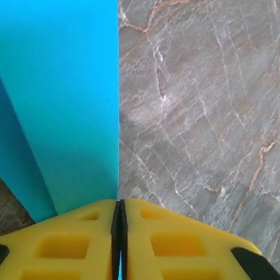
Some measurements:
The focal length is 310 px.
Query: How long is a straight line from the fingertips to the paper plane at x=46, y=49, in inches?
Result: roughly 2.1 inches
